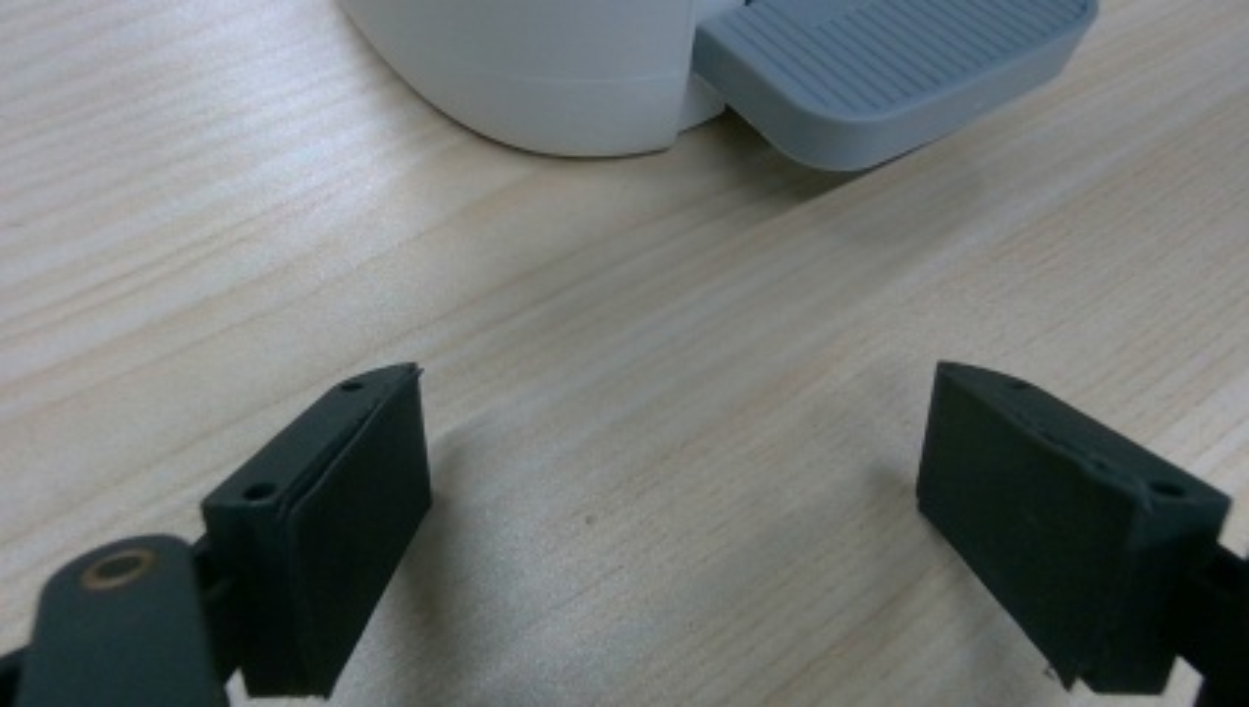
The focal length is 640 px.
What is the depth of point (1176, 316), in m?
0.127
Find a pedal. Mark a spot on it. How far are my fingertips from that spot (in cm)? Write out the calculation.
Where the fingertips would meet: pixel (679, 396), depth ≈ 11.4 cm
Pedal: pixel (885, 69), depth ≈ 11.0 cm
Ahead = object depth - fingertip depth = 11.0 - 11.4 = -0.4 cm
Right of the fingertips ≈ 3.6 cm
Down from the fingertips ≈ -5.7 cm
Distance = √(ahead² + right² + down²) = √((-0.4)² + 3.6² + (-5.7)²) = 6.8 cm
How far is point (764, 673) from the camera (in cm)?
9.3
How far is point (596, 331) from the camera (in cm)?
12.2
